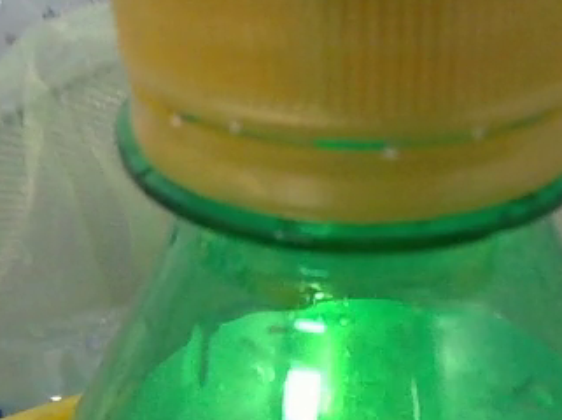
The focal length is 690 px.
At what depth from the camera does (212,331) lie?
0.224 ft

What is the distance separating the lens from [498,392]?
6.3cm

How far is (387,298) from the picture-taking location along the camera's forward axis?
0.065 meters

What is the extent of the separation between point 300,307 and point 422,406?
0.048ft

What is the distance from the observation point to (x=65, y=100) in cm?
22.5

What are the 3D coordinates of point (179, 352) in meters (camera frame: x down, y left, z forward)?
(0.014, 0.010, 0.069)

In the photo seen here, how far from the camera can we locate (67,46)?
222mm

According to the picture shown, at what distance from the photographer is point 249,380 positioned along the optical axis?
0.213 feet

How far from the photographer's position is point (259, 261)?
67mm

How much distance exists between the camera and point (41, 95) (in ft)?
0.718

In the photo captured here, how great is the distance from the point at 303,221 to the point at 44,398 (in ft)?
0.678

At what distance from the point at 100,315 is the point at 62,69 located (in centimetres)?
10.1

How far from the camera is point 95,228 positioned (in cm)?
26.6

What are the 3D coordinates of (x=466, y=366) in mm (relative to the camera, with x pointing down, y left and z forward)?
(15, -18, 64)

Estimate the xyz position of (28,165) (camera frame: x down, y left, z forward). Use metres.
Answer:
(-0.015, 0.080, 0.229)
